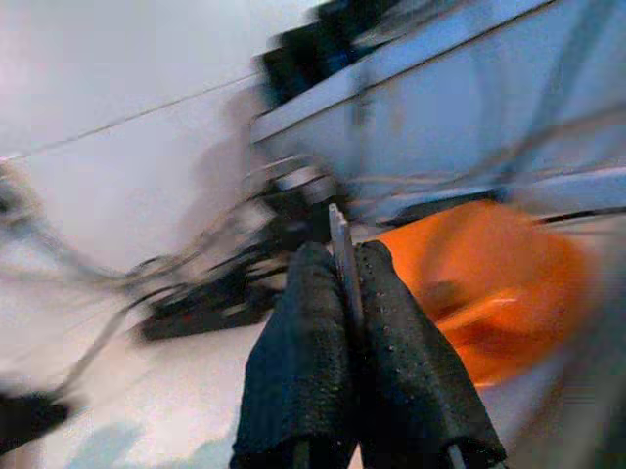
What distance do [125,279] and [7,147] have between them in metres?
0.278

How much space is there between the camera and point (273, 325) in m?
0.069

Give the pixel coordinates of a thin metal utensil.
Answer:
(339,255)

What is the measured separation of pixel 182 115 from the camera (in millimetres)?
765

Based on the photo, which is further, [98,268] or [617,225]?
[98,268]

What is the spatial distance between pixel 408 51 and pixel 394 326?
0.455 m

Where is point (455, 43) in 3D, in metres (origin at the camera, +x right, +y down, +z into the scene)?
(0.146, -0.200, 0.398)

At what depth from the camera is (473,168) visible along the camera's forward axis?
1.506 ft

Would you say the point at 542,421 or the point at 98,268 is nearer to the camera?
the point at 542,421

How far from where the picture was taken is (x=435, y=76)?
43.7 centimetres

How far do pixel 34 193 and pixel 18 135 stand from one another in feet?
0.315

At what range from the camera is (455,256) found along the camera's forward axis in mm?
365

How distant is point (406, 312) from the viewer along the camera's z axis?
0.226 ft

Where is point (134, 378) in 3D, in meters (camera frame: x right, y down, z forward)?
(-0.238, 0.187, 0.519)

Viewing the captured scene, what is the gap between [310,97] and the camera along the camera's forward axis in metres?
0.632

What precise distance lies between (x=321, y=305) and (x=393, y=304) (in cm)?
1.3

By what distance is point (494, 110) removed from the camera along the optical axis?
404mm

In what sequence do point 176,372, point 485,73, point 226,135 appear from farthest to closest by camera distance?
point 226,135
point 176,372
point 485,73
